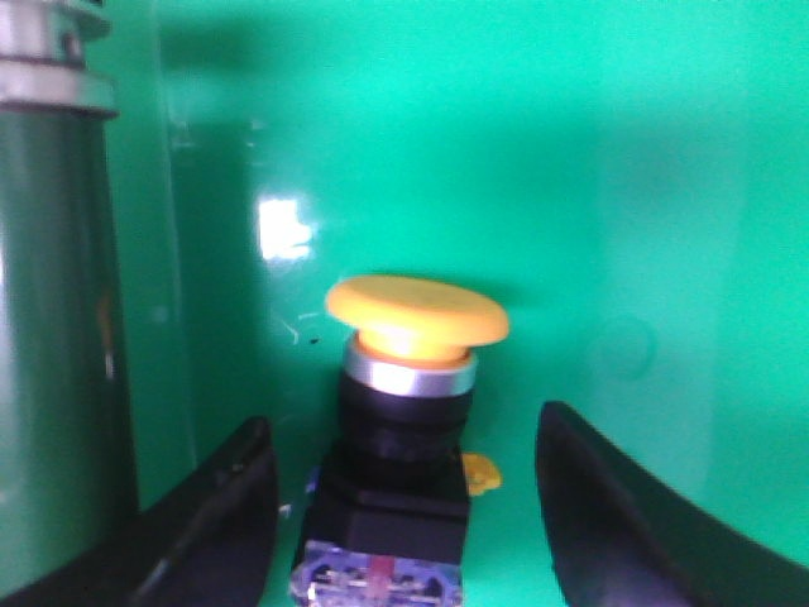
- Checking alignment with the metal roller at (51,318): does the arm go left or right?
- left
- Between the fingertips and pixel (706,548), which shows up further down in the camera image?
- pixel (706,548)
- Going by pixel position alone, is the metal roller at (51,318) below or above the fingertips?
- above
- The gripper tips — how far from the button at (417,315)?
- approx. 1.1 inches
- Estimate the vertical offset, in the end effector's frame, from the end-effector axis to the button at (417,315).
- 0.9 inches up
